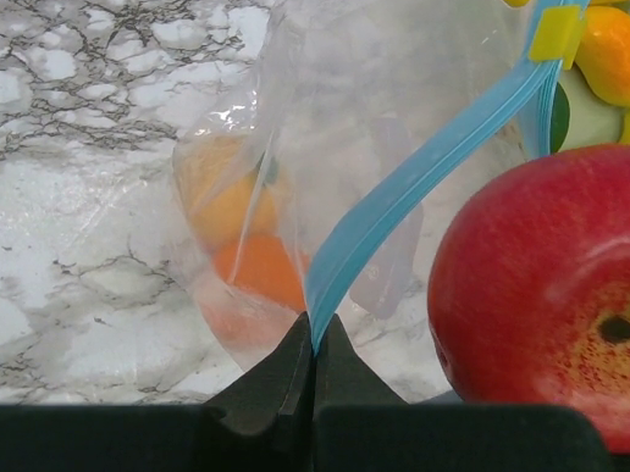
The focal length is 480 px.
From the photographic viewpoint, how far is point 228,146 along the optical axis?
38.7 cm

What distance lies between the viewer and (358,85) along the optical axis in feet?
1.384

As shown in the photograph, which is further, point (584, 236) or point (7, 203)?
point (7, 203)

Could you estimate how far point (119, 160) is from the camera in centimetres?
37.9

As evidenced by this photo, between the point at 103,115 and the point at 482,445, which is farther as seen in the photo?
the point at 103,115

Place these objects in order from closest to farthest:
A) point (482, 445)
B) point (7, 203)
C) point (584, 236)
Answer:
1. point (482, 445)
2. point (584, 236)
3. point (7, 203)

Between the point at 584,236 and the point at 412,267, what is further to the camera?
the point at 412,267

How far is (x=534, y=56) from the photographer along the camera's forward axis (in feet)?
0.422

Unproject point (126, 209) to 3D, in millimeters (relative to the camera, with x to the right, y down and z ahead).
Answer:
(-146, -20, 382)

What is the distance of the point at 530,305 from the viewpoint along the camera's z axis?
93 mm

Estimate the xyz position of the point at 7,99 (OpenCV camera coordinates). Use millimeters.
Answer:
(-220, -98, 359)

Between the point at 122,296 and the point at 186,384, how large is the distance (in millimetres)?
89

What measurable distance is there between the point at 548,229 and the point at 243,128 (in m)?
0.328

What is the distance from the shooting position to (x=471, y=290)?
101 mm

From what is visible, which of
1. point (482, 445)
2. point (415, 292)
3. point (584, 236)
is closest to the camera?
point (482, 445)

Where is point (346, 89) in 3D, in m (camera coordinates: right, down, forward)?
(0.027, -0.126, 0.419)

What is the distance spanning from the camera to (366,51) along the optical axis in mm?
422

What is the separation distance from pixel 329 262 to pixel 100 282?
1.040 ft

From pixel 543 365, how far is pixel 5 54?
40.7cm

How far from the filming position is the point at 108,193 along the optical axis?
0.378m

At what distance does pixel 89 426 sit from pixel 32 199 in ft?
1.272

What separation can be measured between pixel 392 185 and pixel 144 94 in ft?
1.046

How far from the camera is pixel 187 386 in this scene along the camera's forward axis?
40.0 cm
